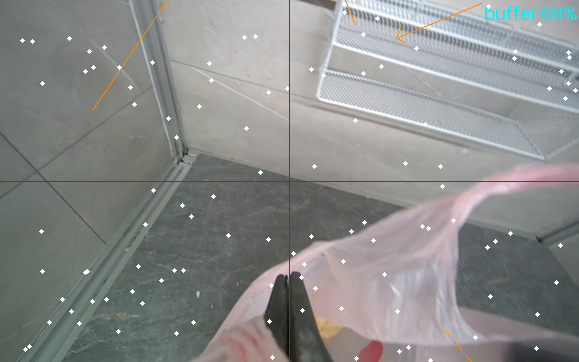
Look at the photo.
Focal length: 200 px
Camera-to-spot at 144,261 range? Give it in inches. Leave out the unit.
15

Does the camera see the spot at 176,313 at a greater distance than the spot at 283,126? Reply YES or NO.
NO

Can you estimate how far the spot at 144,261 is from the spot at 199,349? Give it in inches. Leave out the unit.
7

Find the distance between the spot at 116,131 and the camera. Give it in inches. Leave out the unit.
16

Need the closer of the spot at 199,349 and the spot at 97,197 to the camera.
spot at 199,349

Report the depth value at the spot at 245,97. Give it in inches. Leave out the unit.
19

